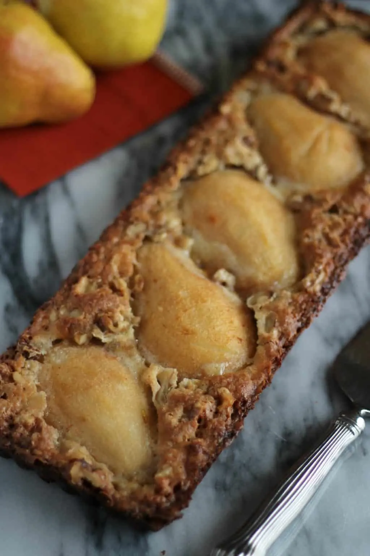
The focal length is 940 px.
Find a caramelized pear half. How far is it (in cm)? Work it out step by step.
Pixel: (98, 407)
Edges: (52, 348), (148, 469)
Size in pixels = sqrt((148 - 52)^2 + (469 - 348)^2) = 154 px
Actual size ≈ 7.3 cm
Distance from the camera = focal length * actual size / size in pixels = 940 * 7.3 / 154 = 44.6 cm
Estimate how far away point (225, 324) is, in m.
0.469
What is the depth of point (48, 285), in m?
0.537
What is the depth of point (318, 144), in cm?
53.9
